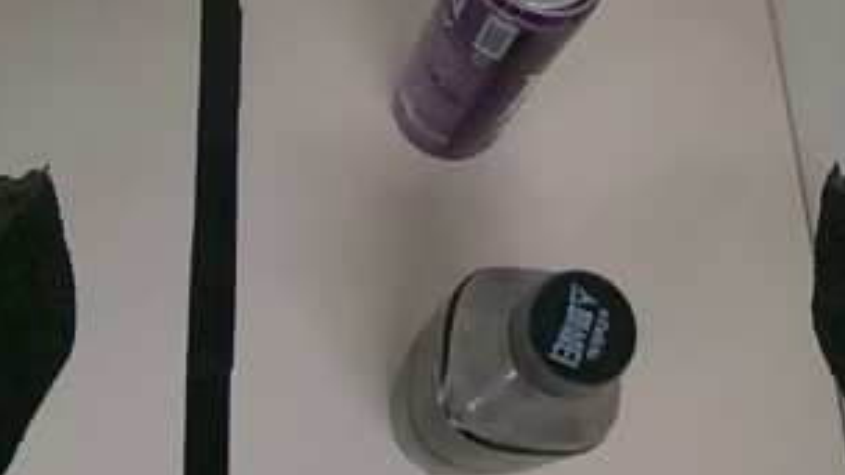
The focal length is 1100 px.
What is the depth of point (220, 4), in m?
0.540
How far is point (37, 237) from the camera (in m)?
0.099
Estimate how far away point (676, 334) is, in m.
0.548
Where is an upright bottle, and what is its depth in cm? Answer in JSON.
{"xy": [498, 395], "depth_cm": 37.2}
